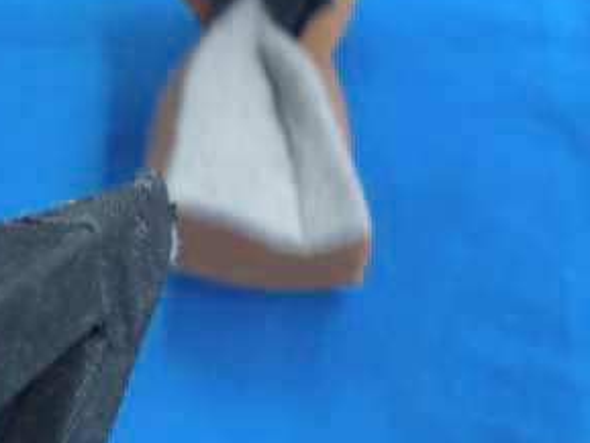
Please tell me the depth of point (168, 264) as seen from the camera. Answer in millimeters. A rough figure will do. 168 millimetres
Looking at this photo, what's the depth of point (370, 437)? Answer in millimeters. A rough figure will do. 311 millimetres
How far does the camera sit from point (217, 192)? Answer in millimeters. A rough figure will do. 281 millimetres
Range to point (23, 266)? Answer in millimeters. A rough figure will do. 125 millimetres
